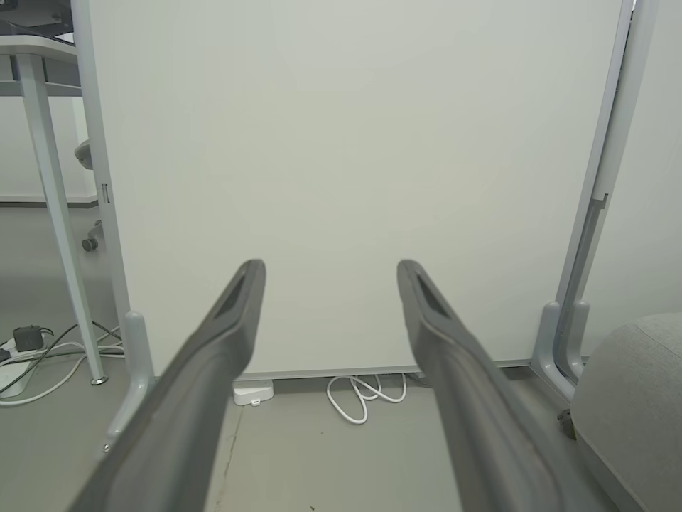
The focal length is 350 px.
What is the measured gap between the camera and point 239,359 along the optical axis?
8.4cm

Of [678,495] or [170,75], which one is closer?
[678,495]

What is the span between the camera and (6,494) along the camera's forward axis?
0.599 m

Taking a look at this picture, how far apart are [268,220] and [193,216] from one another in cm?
14.7

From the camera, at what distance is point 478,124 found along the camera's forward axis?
677 mm

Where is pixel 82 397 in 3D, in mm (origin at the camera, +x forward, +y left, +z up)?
(833, 629, -345)

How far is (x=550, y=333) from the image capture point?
86.2cm

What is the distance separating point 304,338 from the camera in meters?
0.802

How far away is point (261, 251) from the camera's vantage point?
719 mm

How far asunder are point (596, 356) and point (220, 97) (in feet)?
2.686

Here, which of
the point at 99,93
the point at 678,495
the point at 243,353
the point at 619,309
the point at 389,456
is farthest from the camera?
the point at 619,309

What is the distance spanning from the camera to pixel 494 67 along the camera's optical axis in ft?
2.107

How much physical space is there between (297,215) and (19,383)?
0.830m

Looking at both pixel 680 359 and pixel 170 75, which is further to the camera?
pixel 170 75

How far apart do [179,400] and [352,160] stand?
65.2 cm

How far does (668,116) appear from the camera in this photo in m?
0.710

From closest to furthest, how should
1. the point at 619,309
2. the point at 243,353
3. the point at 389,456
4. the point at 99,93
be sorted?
the point at 243,353, the point at 99,93, the point at 389,456, the point at 619,309

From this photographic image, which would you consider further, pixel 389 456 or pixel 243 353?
pixel 389 456

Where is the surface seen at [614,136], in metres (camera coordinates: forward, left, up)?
(0.717, -0.586, 0.256)

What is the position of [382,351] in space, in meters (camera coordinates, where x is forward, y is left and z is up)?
(0.838, -0.100, -0.228)

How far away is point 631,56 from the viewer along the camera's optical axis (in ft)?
2.173

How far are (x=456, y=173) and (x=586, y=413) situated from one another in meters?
0.502

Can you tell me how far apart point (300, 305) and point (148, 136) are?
448 mm
